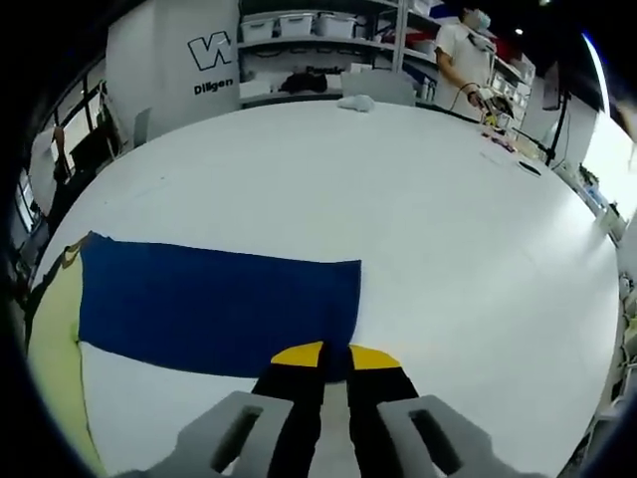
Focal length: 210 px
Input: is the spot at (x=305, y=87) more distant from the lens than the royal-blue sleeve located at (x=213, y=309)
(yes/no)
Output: Yes.
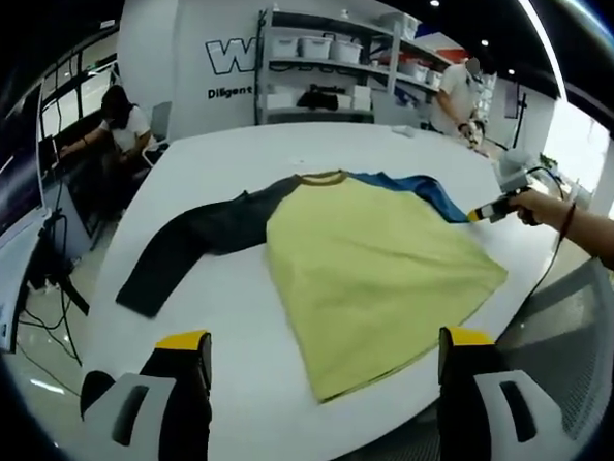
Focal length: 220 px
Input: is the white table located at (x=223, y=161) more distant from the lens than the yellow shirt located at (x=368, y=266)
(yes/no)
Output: Yes.
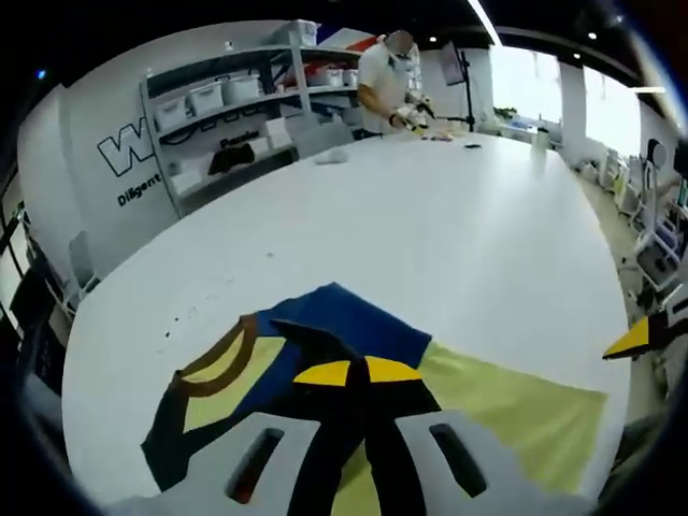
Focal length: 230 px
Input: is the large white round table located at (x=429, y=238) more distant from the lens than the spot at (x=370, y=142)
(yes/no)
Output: No.
